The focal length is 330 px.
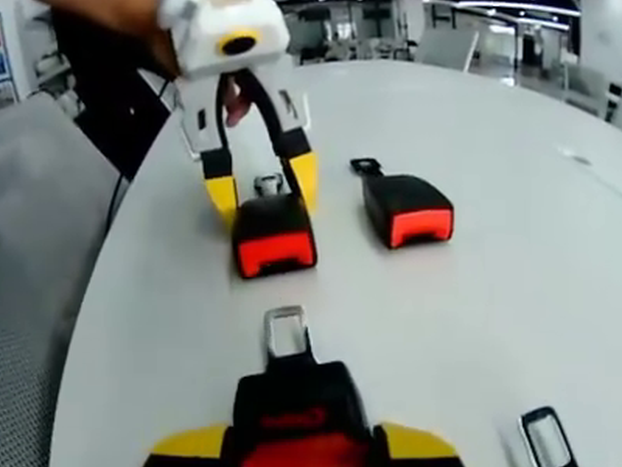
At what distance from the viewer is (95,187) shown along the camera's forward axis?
338 mm

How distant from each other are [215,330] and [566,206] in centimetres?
33.5

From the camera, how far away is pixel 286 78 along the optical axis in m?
0.232

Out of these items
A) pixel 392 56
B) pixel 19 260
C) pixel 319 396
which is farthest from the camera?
pixel 392 56

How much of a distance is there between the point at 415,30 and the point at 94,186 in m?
6.443

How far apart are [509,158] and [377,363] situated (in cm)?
34.8

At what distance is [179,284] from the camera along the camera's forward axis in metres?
0.207

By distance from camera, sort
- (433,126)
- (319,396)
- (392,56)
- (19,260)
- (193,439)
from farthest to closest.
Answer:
(392,56) → (433,126) → (19,260) → (319,396) → (193,439)

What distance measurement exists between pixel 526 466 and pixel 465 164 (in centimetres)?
31.5

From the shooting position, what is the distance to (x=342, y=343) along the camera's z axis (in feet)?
0.514

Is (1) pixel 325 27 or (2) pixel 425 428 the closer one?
(2) pixel 425 428

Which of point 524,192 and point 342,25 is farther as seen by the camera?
point 342,25

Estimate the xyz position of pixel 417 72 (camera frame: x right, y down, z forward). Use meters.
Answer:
(0.393, -0.608, 1.073)

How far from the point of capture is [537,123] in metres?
0.519

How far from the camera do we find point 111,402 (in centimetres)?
13.1

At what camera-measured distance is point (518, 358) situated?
0.442 ft

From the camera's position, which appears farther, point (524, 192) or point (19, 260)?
point (524, 192)

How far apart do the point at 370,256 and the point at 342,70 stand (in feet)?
3.807

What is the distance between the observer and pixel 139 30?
20.4 centimetres

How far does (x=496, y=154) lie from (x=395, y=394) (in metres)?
0.354

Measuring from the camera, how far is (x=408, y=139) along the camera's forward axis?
16.23 inches

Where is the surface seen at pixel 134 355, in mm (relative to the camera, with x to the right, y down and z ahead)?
(-101, 67, 158)

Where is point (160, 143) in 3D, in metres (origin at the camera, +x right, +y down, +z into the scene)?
(-0.273, -0.175, 0.551)
